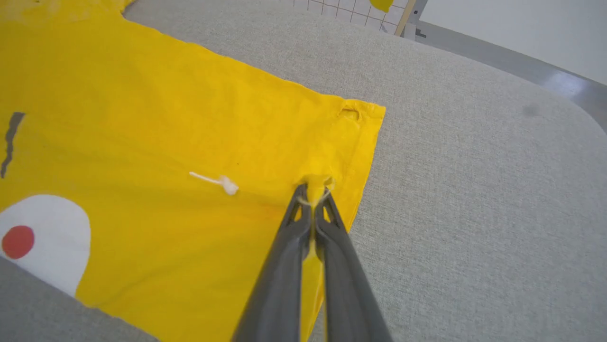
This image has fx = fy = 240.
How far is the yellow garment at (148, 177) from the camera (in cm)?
19.7
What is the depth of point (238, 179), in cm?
17.7
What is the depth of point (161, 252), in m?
0.151
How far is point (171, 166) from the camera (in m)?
0.176
